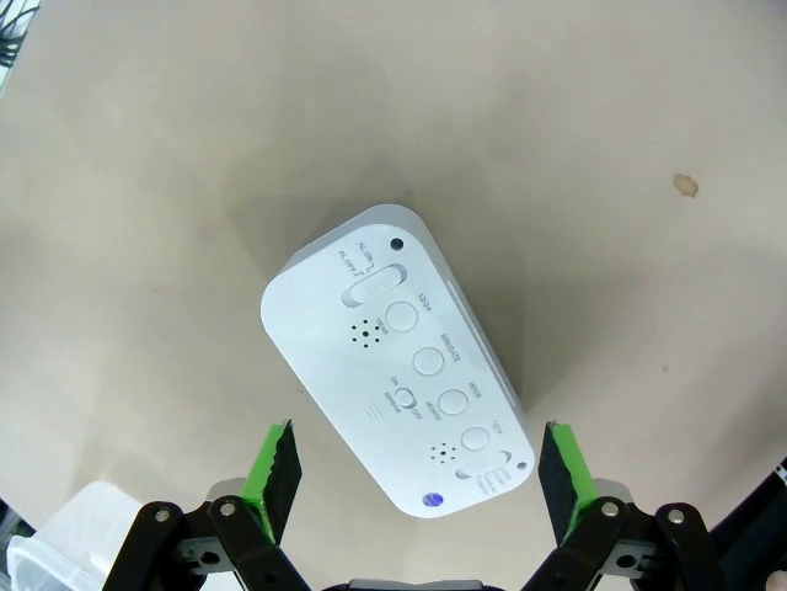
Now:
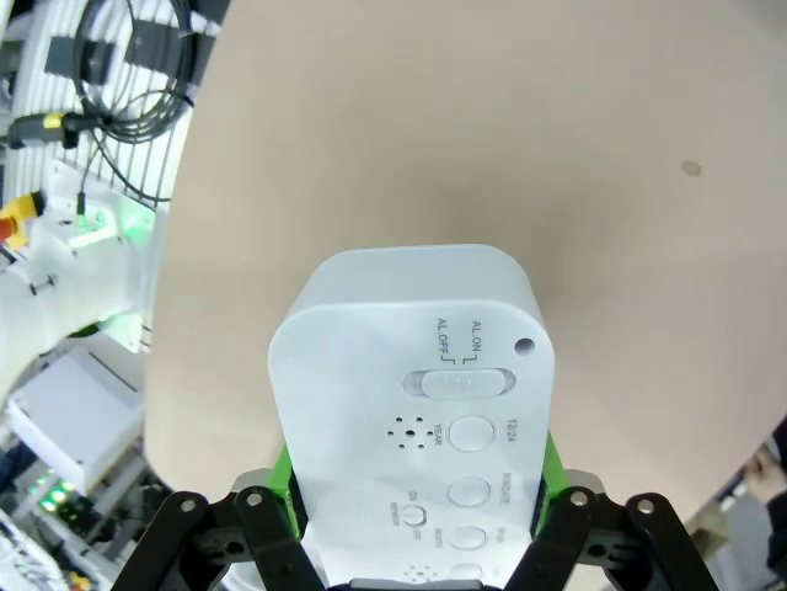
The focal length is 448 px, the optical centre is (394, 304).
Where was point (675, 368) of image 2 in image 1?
[608, 456]
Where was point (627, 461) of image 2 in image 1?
[522, 559]
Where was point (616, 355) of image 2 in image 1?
[531, 430]
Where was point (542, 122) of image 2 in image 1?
[484, 71]
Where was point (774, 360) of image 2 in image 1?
[731, 454]
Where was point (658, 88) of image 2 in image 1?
[661, 64]
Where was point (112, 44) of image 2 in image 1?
out of view
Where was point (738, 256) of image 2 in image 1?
[721, 319]
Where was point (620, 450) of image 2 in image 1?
[514, 546]
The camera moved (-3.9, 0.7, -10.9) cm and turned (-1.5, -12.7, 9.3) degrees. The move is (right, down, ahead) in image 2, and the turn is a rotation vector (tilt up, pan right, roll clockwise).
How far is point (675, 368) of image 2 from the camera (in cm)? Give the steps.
Match in image 1: (608, 456)
Lens distortion: too large to triangulate
Depth ≈ 31.1 cm
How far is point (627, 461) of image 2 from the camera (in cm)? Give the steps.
Match in image 1: (522, 559)
Lens distortion: too large to triangulate
Depth ≈ 35.4 cm
